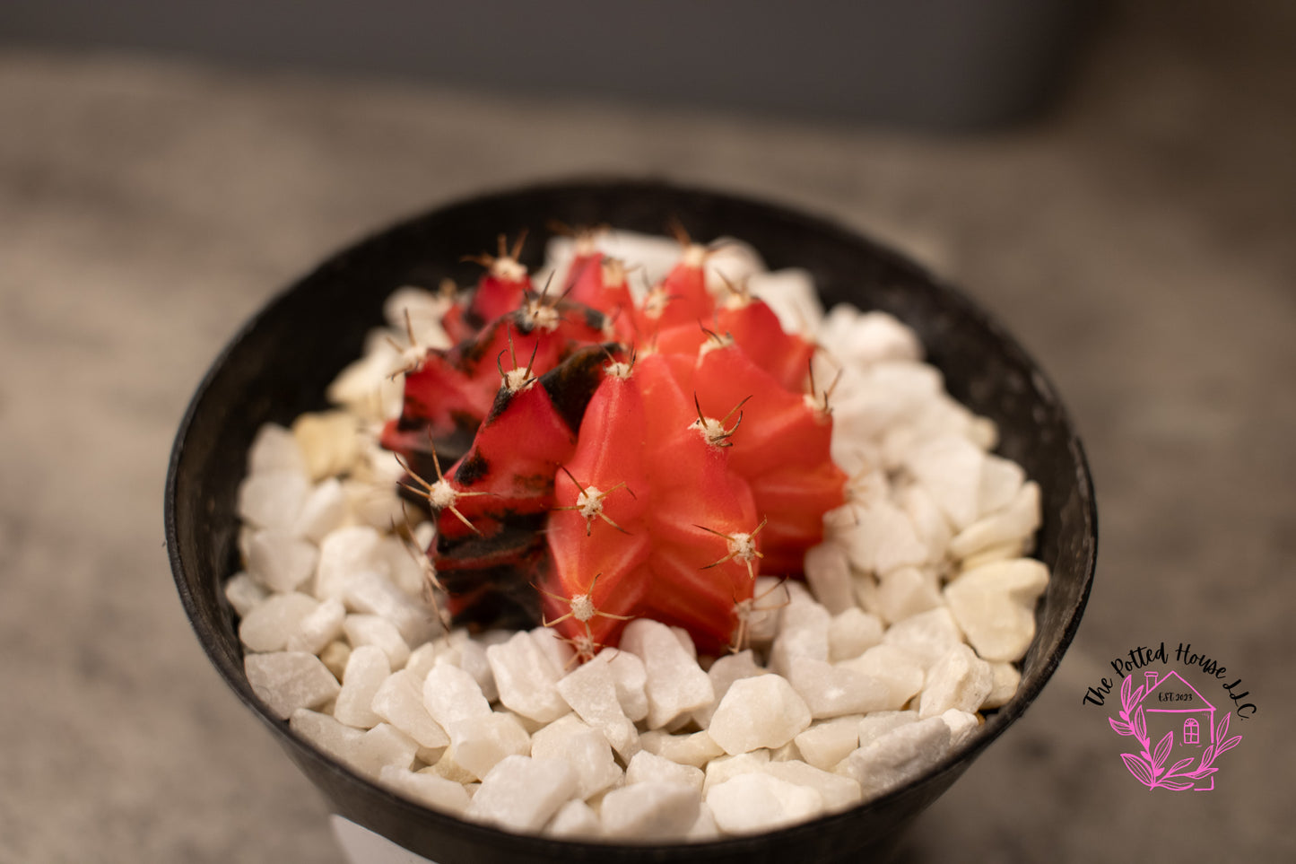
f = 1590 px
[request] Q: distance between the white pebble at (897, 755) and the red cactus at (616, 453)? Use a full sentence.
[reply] The vector from the white pebble at (897, 755) to the red cactus at (616, 453) has a length of 3.7 cm.
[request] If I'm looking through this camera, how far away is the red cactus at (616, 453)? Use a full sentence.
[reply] Measured from the camera, the red cactus at (616, 453) is 14.3 cm away.
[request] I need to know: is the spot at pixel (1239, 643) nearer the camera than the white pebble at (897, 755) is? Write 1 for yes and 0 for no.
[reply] 0
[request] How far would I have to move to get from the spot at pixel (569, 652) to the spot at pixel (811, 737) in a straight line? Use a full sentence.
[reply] The distance of the spot at pixel (569, 652) from the spot at pixel (811, 737) is about 2.4 cm.
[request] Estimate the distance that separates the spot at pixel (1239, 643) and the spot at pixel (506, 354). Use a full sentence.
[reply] The estimated distance from the spot at pixel (506, 354) to the spot at pixel (1239, 643) is 11.0 cm.
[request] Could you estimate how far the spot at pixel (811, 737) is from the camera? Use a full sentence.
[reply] Seen from the camera, the spot at pixel (811, 737) lies at a depth of 14.6 cm.
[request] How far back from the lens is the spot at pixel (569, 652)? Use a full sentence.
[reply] The camera is separated from the spot at pixel (569, 652) by 15.1 cm.
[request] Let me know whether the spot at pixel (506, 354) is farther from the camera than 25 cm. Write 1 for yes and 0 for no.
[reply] 0
